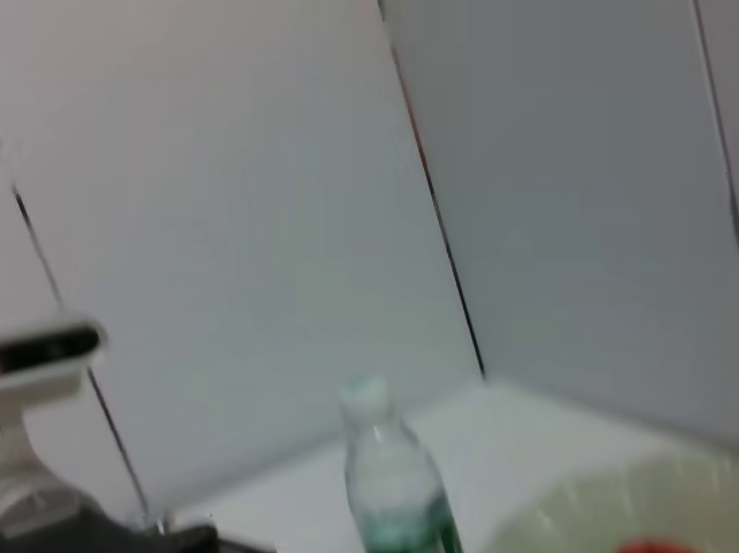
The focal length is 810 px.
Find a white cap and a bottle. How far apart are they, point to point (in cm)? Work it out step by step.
White cap: at (365, 397), depth ≈ 47.9 cm
Bottle: at (396, 491), depth ≈ 48.6 cm
Difference in the image plane ≈ 6.0 cm
Depth difference = 48.6 − 47.9 = 0.7 cm
Distance = √(difference in the image plane² + depth difference²) = √(6.0² + 0.7²) = 6.0 cm
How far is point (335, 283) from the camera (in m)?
0.90
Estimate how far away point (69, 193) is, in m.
0.78
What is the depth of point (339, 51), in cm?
86.2
